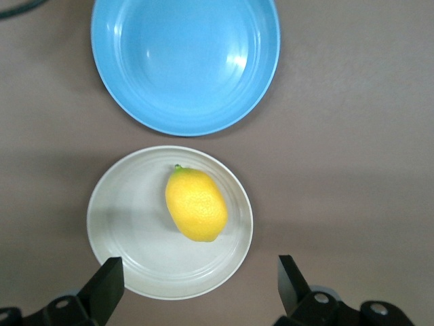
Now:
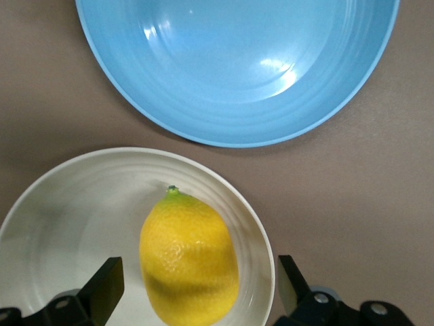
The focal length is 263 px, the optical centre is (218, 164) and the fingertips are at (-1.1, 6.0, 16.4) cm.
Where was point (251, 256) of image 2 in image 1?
[236, 199]
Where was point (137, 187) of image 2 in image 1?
[157, 171]
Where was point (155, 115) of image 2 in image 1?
[157, 126]
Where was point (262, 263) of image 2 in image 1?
[242, 201]
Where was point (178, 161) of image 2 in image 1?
[178, 150]
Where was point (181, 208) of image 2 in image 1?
[183, 174]
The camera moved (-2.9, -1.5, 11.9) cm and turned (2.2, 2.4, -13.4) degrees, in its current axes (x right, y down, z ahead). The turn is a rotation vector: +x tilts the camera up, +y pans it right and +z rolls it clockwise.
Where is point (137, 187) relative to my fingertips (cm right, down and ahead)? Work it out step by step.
Match in image 1: (157, 171)
Lens distortion: small
With the camera's turn undone = (157, 171) rotated by (-2.2, -2.4, 13.4) degrees = (144, 165)
Disparity in y = 165 - 187 = -22 px
Pixels from centre = 165 - 164 = 1 px
Depth = (focal length · move down - pixels from centre · move ahead) / disparity = (263 · (-1.5) - 1 · 11.9) / (-22) = (-394.5 - 11.9) / (-22) = -406.4 / (-22) = 18.5 cm
Right of the camera = (x - centre x) · depth / focal length = (137 - 218) · 18.5 / 263 = -5.7 cm
Down from the camera = (y - centre y) · depth / focal length = (187 - 164) · 18.5 / 263 = 1.6 cm
From the fingertips = (right, down, depth) - fingertips = (-5.7, 1.6, 18.5) - (-1.1, 6.0, 16.4) = (-4.6, -4.4, 2.1) cm
Between the fingers? no
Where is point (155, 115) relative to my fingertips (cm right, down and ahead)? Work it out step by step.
Match in image 1: (157, 126)
Lens distortion: small
With the camera's turn undone = (157, 126) rotated by (-2.2, -2.4, 13.4) degrees = (155, 121)
Disparity in y = 121 - 115 = 6 px, too small to triangulate
Depth ≈ 16.6 cm
Right of the camera = (x - centre x) · depth / focal length = (155 - 218) · 16.6 / 263 = -4.0 cm
Down from the camera = (y - centre y) · depth / focal length = (115 - 164) · 16.6 / 263 = -3.1 cm
From the fingertips = (right, down, depth) - fingertips = (-4.0, -3.1, 16.6) - (-1.1, 6.0, 16.4) = (-2.9, -9.1, 0.2) cm
Between the fingers? no
